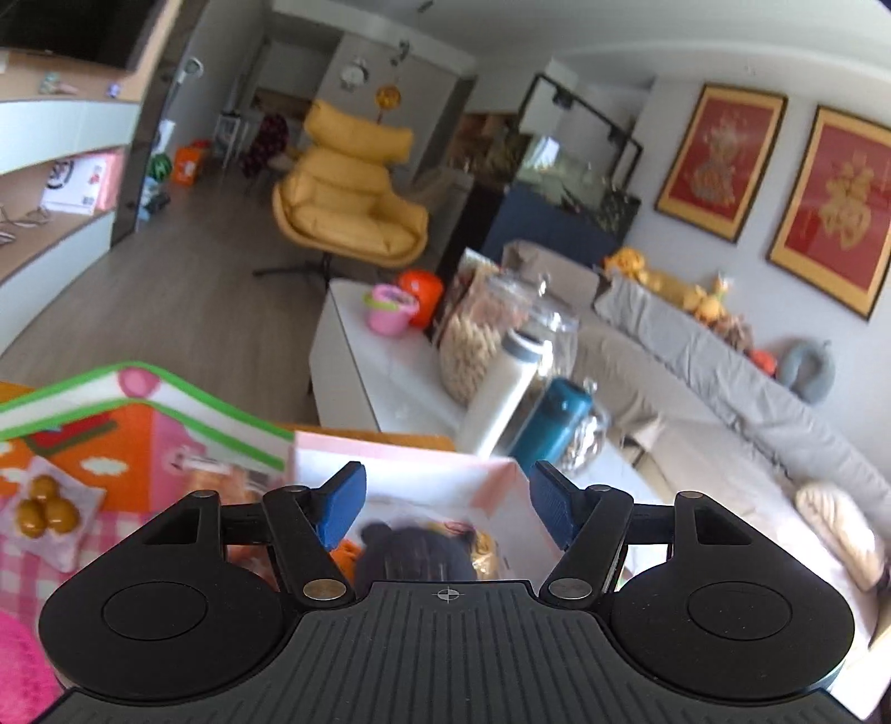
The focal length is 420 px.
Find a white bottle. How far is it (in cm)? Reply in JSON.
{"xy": [504, 390], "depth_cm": 61.3}
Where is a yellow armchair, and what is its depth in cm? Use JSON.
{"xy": [351, 190], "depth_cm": 209.0}
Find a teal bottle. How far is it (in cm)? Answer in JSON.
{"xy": [552, 424], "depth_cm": 51.6}
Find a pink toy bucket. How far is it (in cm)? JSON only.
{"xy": [390, 309], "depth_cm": 93.4}
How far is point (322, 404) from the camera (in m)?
0.988
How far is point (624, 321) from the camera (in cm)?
219.7
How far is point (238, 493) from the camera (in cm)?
25.0
